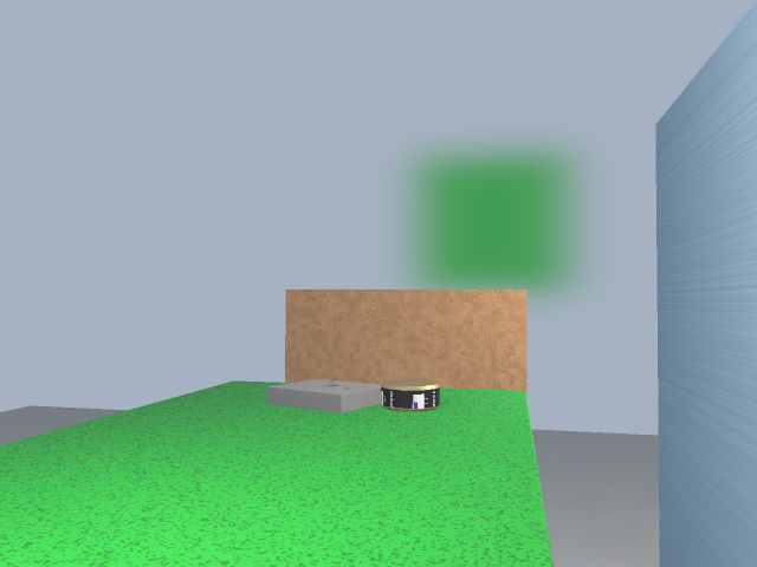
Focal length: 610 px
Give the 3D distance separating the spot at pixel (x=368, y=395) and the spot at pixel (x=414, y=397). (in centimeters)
7.8
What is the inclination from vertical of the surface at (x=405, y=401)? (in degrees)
0
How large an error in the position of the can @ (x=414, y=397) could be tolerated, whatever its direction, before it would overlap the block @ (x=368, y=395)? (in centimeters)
0.9
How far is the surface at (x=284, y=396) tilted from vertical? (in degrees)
0
